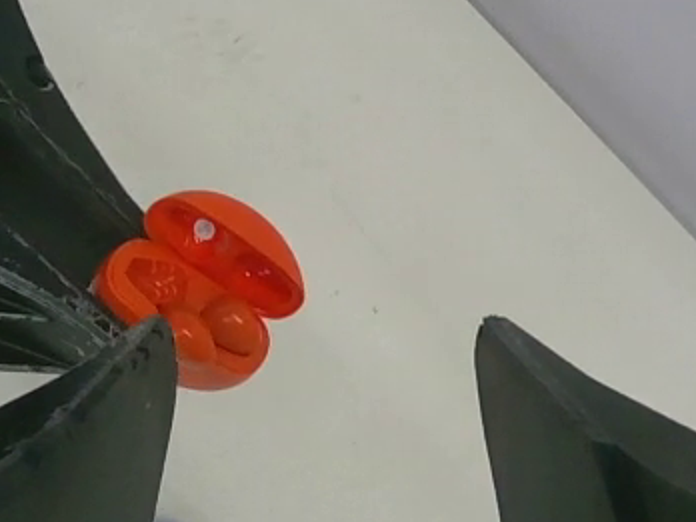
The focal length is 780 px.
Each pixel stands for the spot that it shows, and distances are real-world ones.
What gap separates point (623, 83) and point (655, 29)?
5.6cm

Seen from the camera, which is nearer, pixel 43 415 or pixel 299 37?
pixel 43 415

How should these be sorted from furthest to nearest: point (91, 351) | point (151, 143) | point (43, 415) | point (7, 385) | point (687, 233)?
point (687, 233) > point (151, 143) > point (7, 385) > point (91, 351) > point (43, 415)

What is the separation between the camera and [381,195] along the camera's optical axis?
1.841 ft

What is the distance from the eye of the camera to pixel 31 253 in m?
0.18

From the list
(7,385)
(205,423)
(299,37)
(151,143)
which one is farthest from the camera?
(299,37)

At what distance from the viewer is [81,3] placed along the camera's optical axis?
543 millimetres

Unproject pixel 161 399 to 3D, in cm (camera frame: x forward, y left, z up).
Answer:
(13.3, 3.2, -2.3)

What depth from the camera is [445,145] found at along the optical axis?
1.987 ft

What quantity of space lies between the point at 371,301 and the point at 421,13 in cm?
28.7

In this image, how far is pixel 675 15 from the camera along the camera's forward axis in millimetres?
601

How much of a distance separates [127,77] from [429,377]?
11.33 inches

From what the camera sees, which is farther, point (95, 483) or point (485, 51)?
point (485, 51)

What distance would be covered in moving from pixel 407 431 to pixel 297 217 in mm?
158

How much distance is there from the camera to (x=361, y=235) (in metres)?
0.54

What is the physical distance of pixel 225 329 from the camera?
0.656ft

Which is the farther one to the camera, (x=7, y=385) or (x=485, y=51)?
(x=485, y=51)

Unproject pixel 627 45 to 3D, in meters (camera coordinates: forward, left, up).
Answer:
(0.640, -0.230, 0.179)

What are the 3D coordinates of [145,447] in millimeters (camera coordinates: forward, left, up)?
(122, 32, -29)

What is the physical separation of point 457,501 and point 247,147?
0.27 metres

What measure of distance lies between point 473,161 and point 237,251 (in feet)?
1.42

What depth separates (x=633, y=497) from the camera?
75 mm

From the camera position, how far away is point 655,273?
24.58 inches
